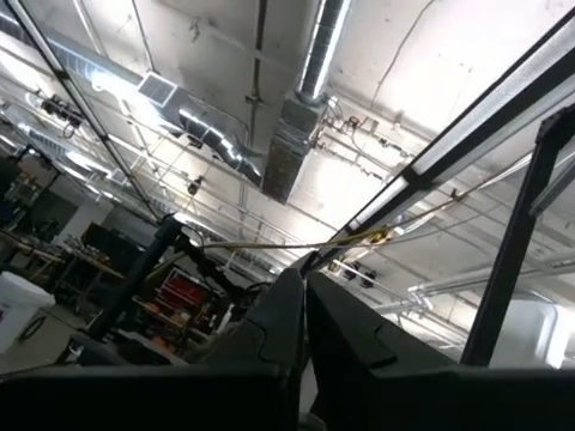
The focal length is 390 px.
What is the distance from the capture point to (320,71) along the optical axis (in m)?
2.62

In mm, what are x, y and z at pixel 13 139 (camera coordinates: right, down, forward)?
(-3679, -1023, 5008)

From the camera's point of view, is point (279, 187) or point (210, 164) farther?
point (210, 164)

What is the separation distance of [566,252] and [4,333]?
462.1 centimetres

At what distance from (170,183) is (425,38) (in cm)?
424.7

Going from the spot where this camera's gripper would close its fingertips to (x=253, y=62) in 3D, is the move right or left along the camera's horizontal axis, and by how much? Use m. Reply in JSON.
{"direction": "left", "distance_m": 0.300}

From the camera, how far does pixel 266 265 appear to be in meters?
5.18

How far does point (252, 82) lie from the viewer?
352.0 cm

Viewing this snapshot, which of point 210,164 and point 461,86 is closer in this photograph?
point 461,86

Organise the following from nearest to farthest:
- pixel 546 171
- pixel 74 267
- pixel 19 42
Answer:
pixel 546 171 → pixel 19 42 → pixel 74 267

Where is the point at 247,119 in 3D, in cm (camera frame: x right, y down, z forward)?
(-42.3, -100.2, 403.5)

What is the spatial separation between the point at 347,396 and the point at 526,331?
442.2cm

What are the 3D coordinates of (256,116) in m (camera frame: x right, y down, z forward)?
(-0.313, -0.994, 3.910)

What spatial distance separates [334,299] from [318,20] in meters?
2.49

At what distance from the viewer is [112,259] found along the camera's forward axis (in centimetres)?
491.5

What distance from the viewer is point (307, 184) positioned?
13.973ft

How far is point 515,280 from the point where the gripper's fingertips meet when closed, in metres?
0.75

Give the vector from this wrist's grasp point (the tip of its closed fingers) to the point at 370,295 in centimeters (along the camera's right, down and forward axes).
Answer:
(118.0, 112.3, 550.9)

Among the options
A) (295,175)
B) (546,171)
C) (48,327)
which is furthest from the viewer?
(48,327)

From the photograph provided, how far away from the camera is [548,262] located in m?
3.13

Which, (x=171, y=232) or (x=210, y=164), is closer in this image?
(x=171, y=232)

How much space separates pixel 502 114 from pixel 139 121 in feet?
13.92

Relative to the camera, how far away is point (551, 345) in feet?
11.75

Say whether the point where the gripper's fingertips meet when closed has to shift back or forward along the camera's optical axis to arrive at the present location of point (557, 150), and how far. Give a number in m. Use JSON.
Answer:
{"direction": "forward", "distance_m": 0.706}

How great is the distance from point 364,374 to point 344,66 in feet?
9.74

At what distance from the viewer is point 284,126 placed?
3.16 meters

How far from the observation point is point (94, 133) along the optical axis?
16.887 ft
